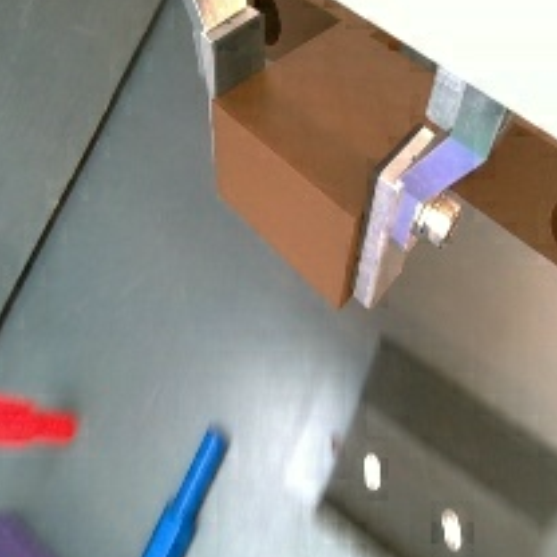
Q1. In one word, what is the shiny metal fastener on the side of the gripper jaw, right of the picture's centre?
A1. Bolt

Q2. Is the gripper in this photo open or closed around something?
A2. It looks closed around a brown block.

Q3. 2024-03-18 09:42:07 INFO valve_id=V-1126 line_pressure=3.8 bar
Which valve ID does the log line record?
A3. V-1126

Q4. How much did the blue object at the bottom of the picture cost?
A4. The photo can't show what it cost, so I can't tell.

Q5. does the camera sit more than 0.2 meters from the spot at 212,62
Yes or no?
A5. No.

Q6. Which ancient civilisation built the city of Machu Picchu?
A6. The Inca built Machu Picchu in the fifteenth century.

